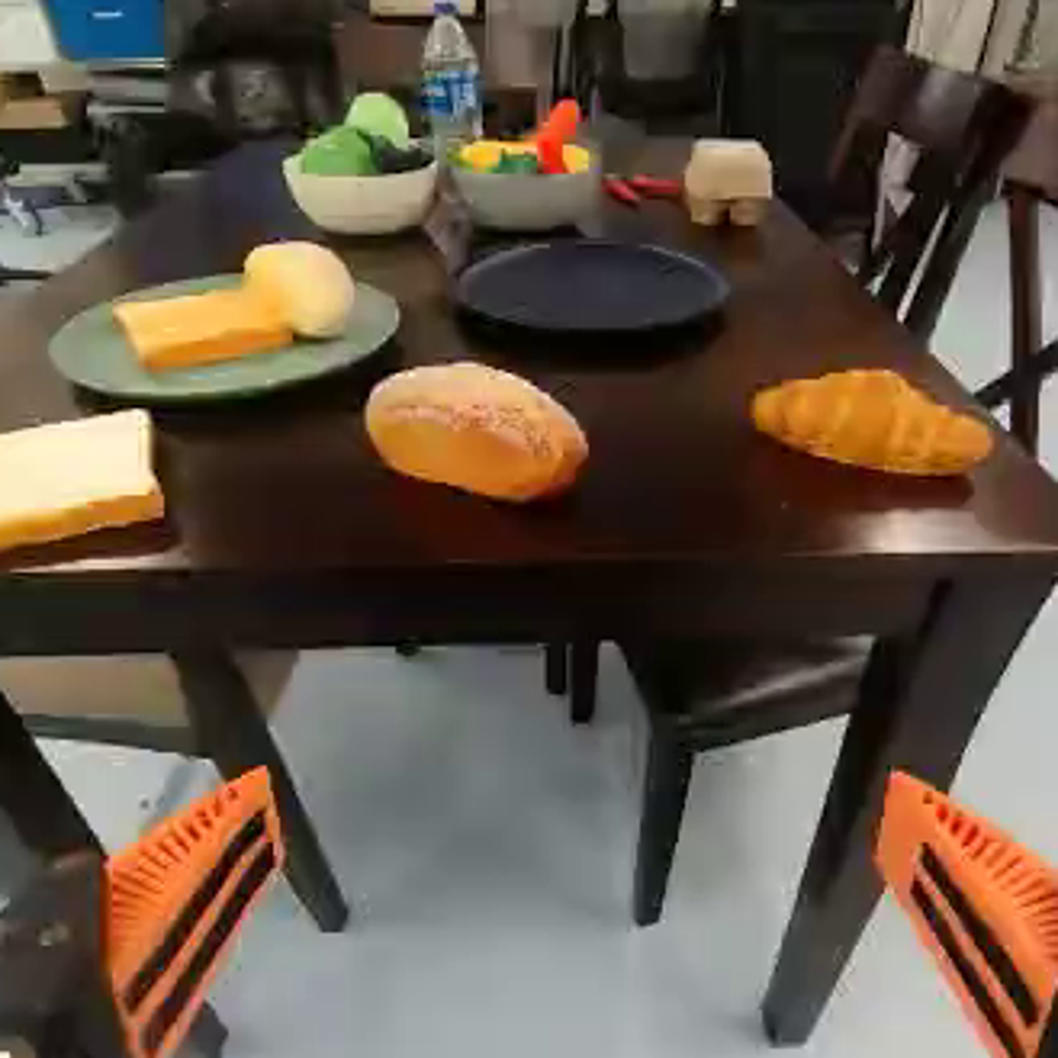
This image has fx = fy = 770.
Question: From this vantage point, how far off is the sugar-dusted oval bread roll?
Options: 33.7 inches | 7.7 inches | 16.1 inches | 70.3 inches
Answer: 16.1 inches

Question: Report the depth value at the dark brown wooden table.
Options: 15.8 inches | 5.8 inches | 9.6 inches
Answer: 15.8 inches

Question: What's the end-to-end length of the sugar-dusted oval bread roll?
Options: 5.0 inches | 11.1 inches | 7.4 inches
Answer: 5.0 inches

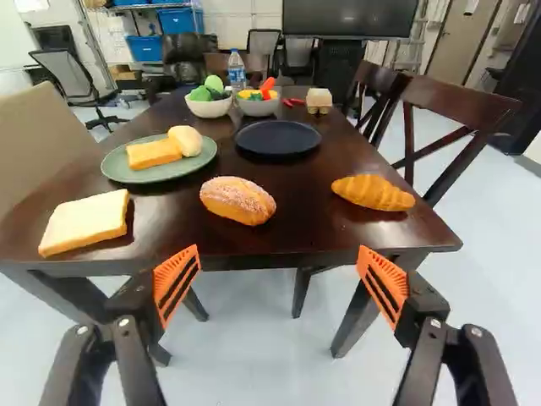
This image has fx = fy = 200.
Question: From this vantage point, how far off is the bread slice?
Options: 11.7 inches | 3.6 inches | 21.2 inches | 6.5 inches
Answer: 11.7 inches

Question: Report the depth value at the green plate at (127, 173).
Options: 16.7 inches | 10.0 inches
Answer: 16.7 inches

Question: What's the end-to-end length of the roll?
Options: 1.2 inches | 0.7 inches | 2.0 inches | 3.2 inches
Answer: 3.2 inches

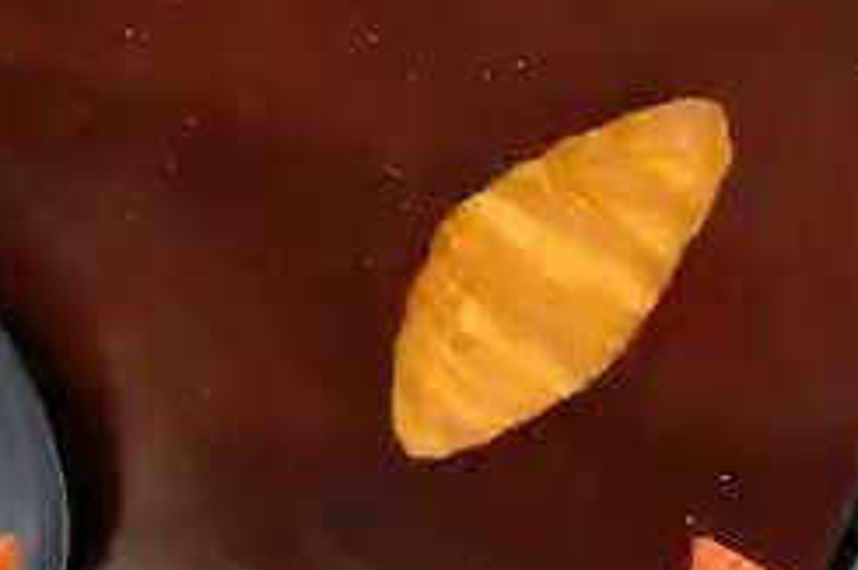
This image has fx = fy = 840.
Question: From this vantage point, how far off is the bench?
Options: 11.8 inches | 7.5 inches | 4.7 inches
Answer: 11.8 inches

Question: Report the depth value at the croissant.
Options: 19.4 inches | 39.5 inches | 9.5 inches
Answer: 9.5 inches

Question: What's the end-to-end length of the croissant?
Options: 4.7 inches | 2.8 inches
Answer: 4.7 inches

